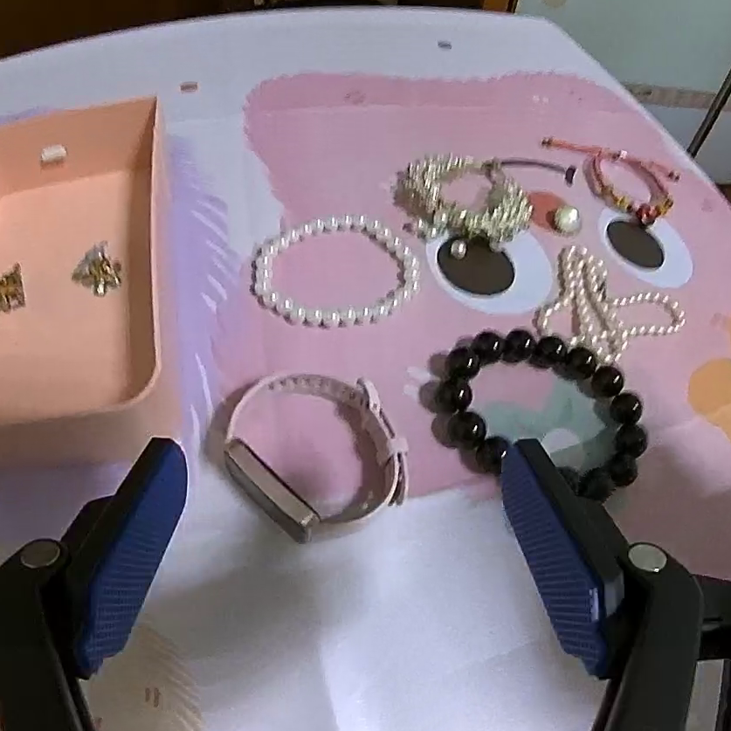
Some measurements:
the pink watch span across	59 millimeters
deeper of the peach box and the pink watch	the peach box
